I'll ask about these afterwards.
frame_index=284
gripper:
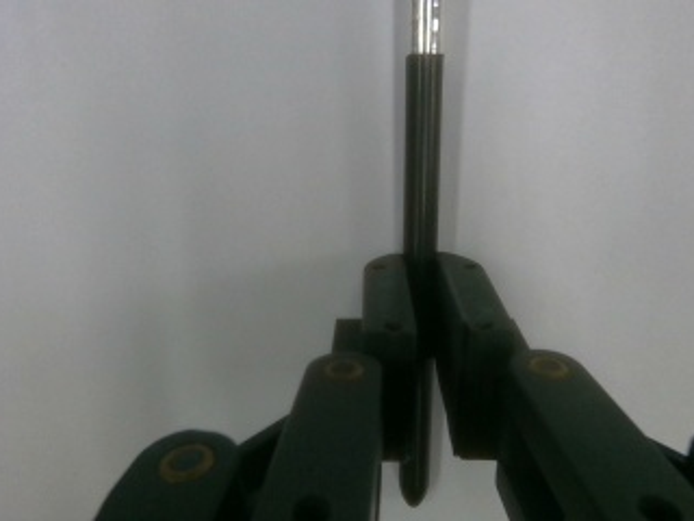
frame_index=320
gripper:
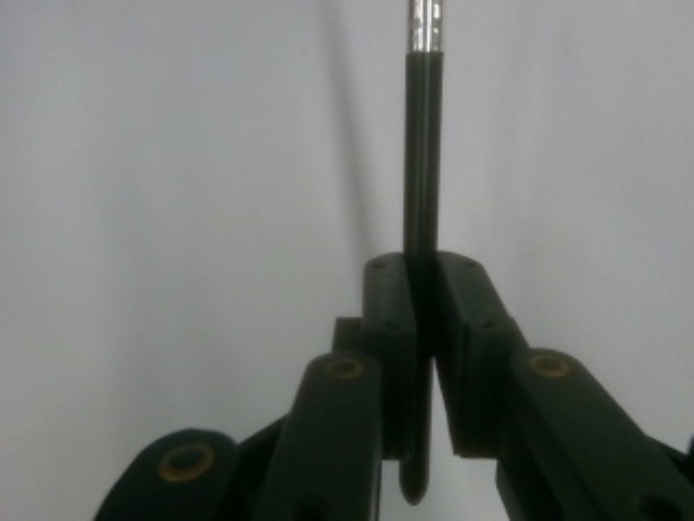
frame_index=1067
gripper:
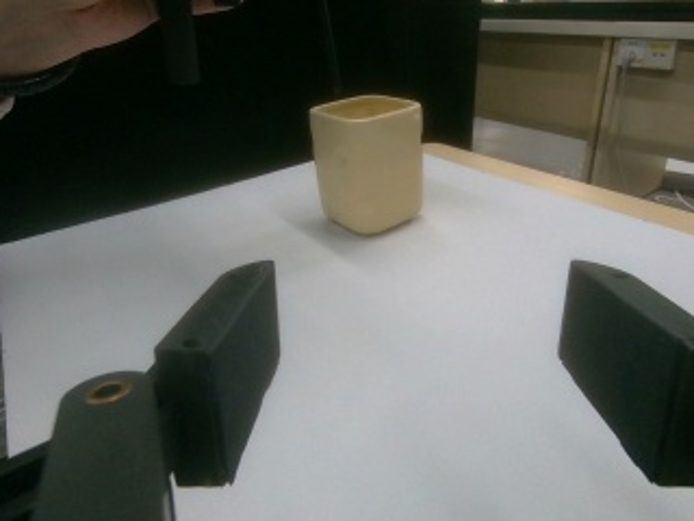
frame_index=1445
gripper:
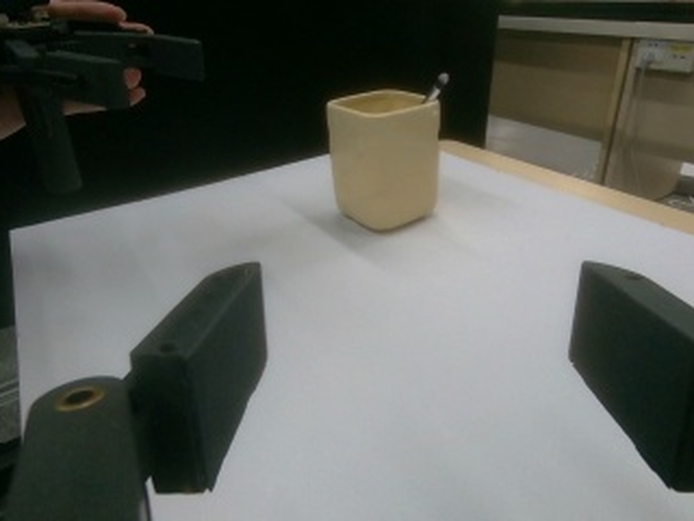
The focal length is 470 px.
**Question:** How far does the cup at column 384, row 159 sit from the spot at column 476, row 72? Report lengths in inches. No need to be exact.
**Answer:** 43 in.

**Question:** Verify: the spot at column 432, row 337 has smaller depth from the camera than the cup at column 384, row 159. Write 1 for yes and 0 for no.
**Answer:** 1

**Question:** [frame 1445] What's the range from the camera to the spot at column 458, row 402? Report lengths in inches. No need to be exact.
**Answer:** 10 in.

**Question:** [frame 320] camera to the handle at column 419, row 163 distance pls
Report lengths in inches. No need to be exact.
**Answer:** 3 in.

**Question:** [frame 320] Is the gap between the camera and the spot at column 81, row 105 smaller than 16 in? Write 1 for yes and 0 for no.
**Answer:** 1

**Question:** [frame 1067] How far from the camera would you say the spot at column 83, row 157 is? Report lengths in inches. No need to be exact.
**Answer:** 39 in.

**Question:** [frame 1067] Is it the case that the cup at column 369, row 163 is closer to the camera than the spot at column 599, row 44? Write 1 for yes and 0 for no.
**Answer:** 1

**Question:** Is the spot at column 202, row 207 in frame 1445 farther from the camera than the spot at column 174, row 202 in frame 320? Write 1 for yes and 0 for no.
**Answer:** 1

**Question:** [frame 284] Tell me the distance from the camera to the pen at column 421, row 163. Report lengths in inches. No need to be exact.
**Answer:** 4 in.

